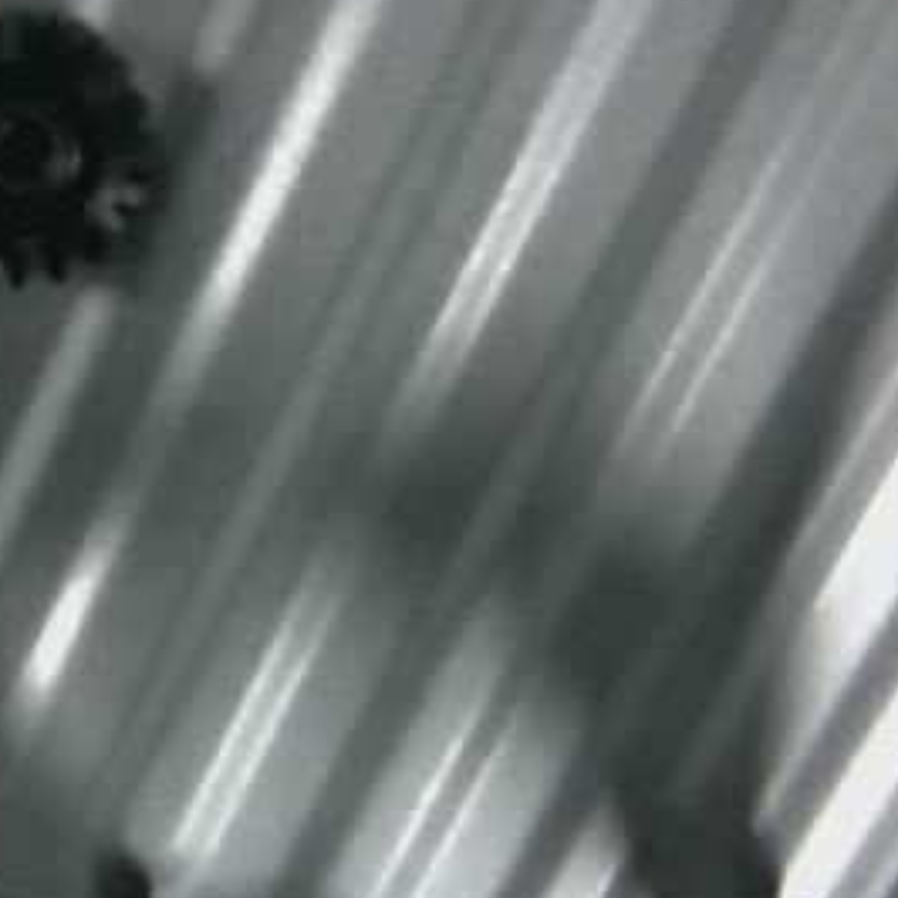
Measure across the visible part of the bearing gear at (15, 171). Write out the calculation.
Physical span ≈ 2.1 cm
Opposite edges: (15, 11), (15, 281)
Apparent span = 281 − 11 = 270 px
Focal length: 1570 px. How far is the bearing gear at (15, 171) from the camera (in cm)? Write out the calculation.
Distance from the camera = focal length × physical span ÷ apparent span = 1570 × 2.1 ÷ 270 = 12.2 cm
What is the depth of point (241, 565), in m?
0.141
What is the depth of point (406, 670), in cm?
14.5
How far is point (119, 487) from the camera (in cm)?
13.9
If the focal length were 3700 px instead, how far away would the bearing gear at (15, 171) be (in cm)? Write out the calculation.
Distance from the camera = focal length × physical span ÷ apparent span = 3700 × 2.1 ÷ 270 = 28.8 cm
